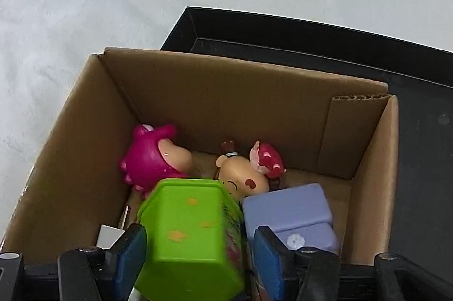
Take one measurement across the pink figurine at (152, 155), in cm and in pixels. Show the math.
Physical span ≈ 3.3 cm
Opposite edges: (121, 169), (175, 145)
Span in pixels = sqrt((175 - 121)^2 + (169 - 145)^2) = 59 px
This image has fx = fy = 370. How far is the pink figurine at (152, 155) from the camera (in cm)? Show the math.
Depth = focal length * physical span / span in pixels = 370 * 3.3 / 59 = 20.7 cm
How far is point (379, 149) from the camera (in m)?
0.14
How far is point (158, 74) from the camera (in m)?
0.18
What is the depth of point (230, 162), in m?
0.19
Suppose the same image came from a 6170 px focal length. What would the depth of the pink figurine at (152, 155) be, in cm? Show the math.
Depth = focal length * physical span / span in pixels = 6170 * 3.3 / 59 = 345.1 cm
